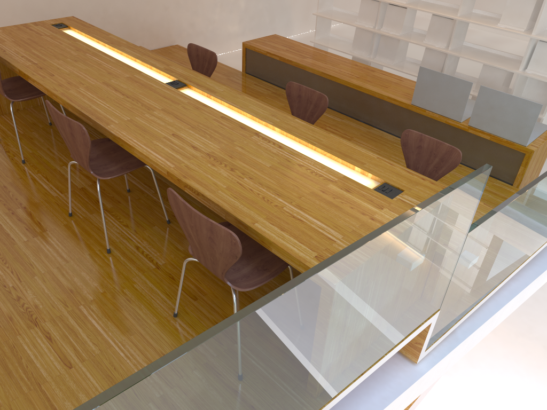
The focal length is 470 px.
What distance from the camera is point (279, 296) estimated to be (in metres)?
1.16

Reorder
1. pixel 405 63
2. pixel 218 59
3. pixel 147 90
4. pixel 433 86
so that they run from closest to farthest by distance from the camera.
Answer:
pixel 147 90 < pixel 433 86 < pixel 405 63 < pixel 218 59

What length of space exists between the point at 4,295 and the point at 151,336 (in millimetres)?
729

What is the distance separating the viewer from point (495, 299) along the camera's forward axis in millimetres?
2913

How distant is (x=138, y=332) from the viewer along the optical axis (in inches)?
78.5

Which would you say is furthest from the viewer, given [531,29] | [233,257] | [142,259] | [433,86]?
[531,29]

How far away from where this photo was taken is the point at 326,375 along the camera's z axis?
1626 mm

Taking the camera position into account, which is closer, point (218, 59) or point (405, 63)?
point (405, 63)

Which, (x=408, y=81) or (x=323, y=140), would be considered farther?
(x=408, y=81)

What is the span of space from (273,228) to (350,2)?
25.1 feet

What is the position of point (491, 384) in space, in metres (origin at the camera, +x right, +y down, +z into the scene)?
(2.26, 1.86, 4.91)

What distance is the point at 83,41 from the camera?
10.4 feet

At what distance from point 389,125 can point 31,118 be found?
296 centimetres

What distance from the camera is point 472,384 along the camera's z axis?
4899mm

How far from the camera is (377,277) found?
1512 millimetres

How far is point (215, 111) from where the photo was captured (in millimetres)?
2385

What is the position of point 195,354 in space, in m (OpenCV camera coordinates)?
(-0.17, 0.33, 1.04)

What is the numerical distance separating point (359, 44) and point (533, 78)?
75.6 inches

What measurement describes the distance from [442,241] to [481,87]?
7.45 feet

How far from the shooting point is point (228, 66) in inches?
217

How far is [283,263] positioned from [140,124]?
0.99 m

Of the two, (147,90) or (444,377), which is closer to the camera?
(147,90)

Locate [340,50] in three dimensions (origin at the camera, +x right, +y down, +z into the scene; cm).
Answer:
(80, -186, 569)
